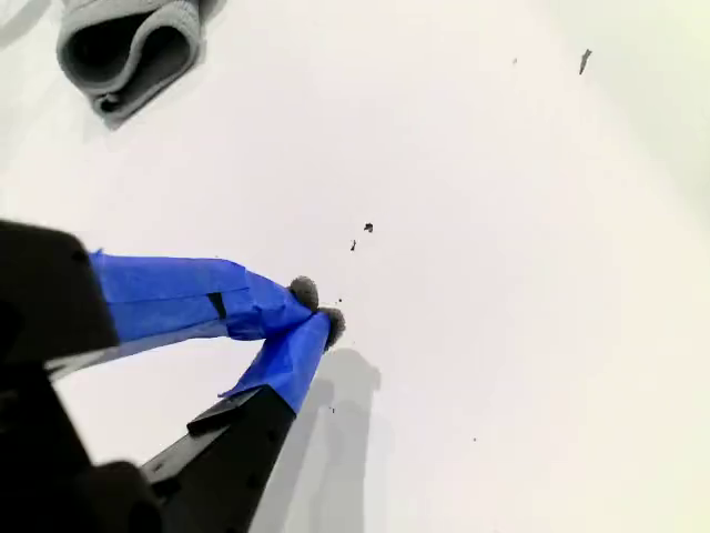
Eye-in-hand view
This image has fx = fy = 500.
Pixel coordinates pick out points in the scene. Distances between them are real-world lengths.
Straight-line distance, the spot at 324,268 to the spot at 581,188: 3.4 inches.
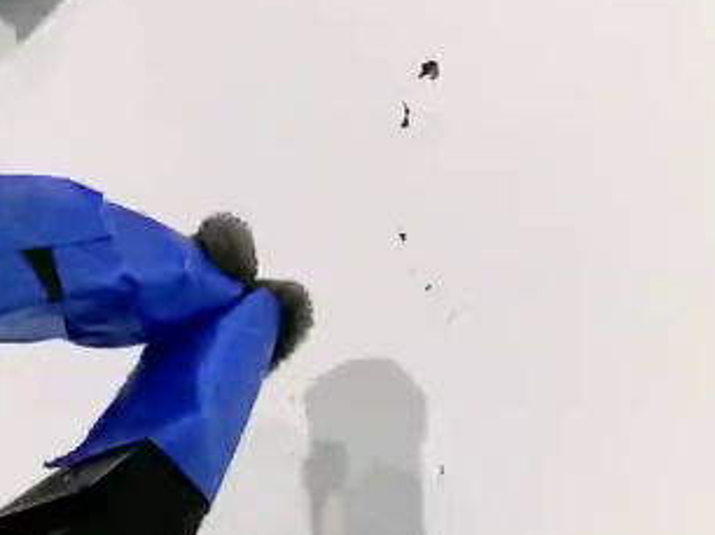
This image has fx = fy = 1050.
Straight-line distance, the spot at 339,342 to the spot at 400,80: 1.7 inches.
